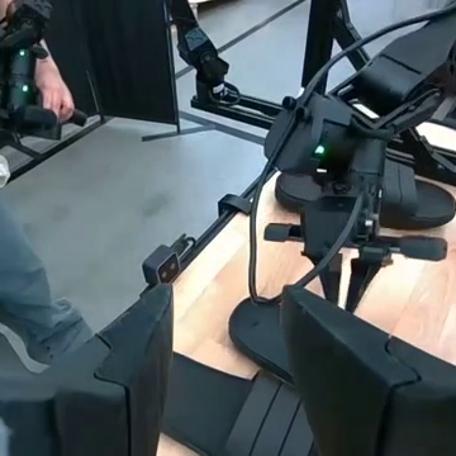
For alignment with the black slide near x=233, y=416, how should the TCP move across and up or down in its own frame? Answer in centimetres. right 3.8 cm, down 27.6 cm
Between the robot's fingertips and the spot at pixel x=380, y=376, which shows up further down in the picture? the spot at pixel x=380, y=376
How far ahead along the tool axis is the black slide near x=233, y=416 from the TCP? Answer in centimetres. 23.7 cm
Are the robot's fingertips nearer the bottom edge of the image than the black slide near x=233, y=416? no
